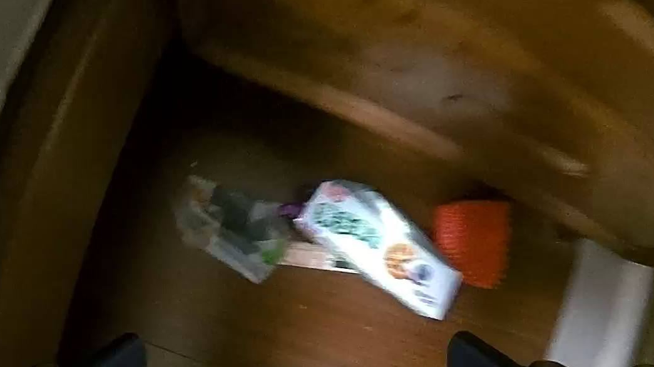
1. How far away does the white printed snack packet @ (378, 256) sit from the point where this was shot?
43.5 cm or so.
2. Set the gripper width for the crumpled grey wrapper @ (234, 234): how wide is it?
Just about 6.9 cm.
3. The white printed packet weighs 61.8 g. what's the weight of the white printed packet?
61.8 g
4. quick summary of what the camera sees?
A few small items, including a printed packet, a crumpled clear wrapper and a red block-like object, lying on a brown wooden surface with raised sides.
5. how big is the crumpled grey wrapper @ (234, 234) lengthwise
Looks like 12.1 cm.
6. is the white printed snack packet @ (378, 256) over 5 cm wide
Yes
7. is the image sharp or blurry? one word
blurry
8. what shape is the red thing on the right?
roughly square, blocky
